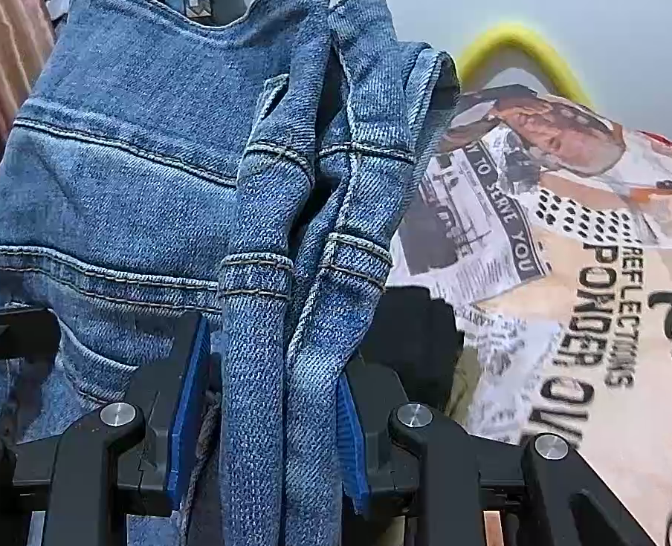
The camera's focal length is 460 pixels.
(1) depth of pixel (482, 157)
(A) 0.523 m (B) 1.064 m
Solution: (A) 0.523 m
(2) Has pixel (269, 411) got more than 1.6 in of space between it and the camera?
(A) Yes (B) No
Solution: (A) Yes
